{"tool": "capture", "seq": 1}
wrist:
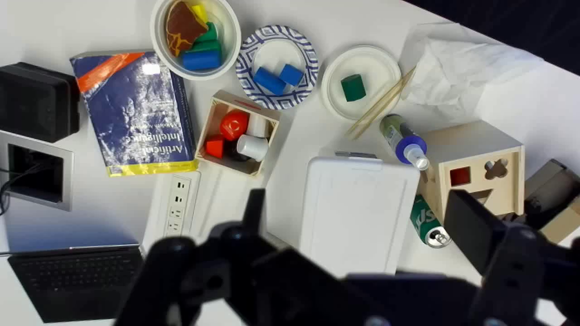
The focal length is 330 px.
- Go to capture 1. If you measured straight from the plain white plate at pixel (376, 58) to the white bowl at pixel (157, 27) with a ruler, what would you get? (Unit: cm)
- 39.9 centimetres
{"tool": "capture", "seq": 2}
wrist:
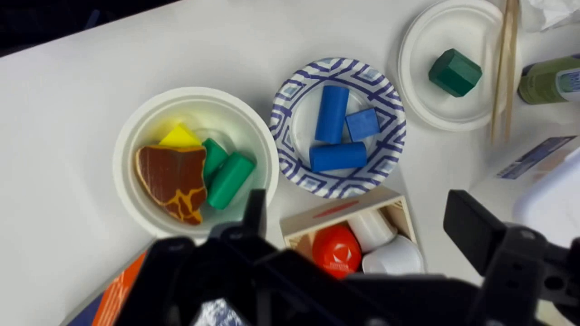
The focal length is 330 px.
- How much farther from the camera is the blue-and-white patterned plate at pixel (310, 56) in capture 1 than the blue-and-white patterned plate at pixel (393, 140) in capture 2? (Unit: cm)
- 23.2 centimetres
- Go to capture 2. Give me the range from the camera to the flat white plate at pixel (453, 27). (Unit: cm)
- 39.6 centimetres
